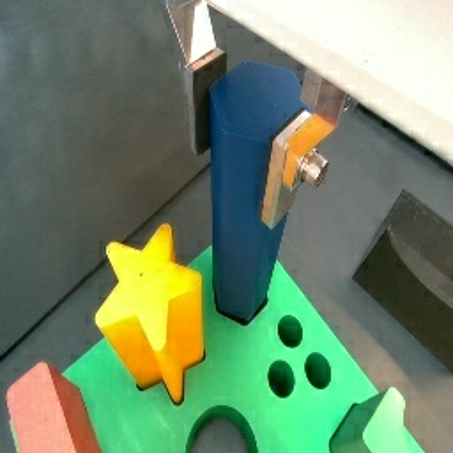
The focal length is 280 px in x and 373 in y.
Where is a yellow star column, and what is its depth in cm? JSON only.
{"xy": [158, 324], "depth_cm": 13.4}
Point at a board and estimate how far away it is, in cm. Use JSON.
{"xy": [310, 328], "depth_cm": 24.1}
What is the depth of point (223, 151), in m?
0.131
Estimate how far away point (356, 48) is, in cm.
6.7
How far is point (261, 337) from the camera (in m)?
0.236
